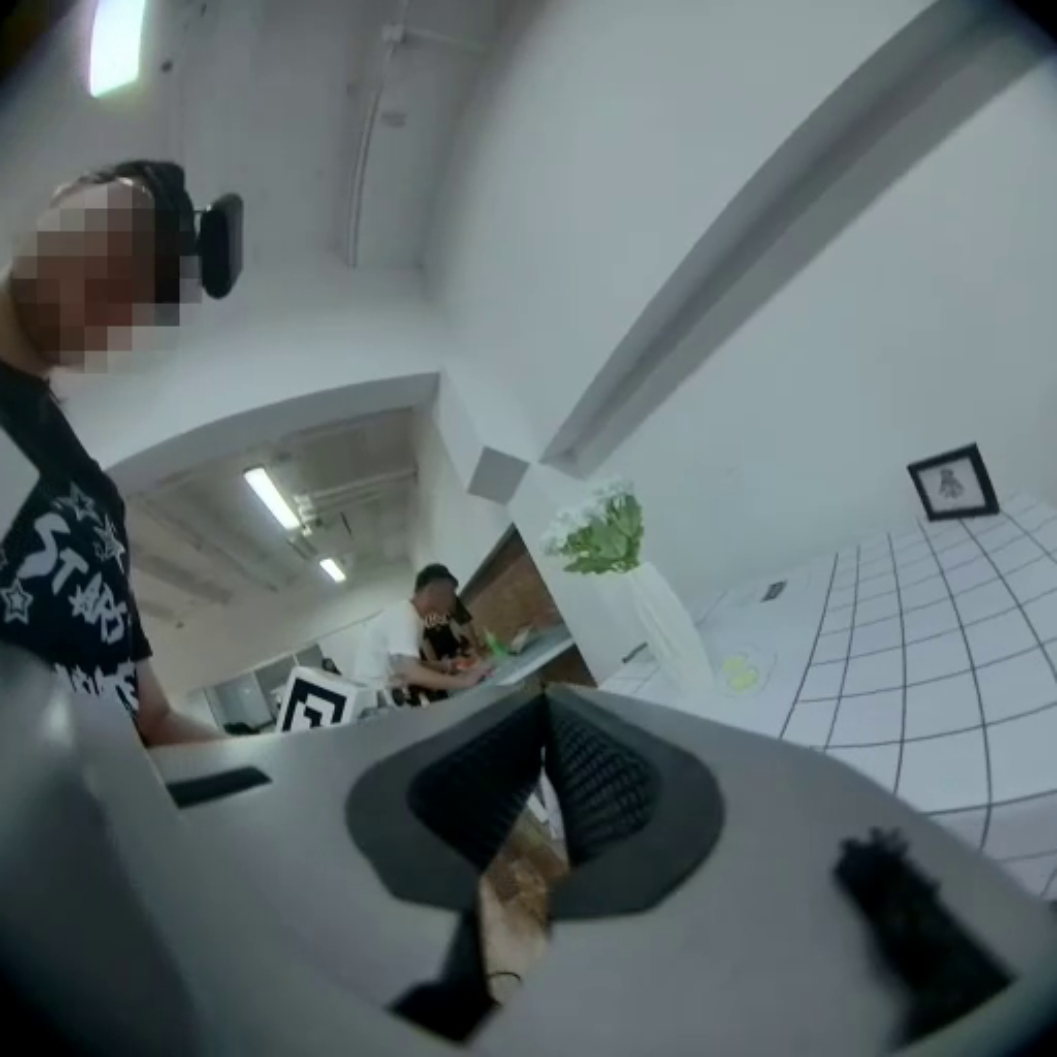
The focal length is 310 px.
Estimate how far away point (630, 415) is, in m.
1.004
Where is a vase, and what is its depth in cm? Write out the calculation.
Position in the image: (676, 645)
Opposite edges: (647, 643), (690, 618)
Apparent size = √((690 - 647)² + (643 - 618)²) = 50 px
Physical size ≈ 6.9 cm
Distance = focal length · physical size / apparent size = 310 · 6.9 / 50 = 42.8 cm
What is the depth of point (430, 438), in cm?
253.0
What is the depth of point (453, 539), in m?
2.950
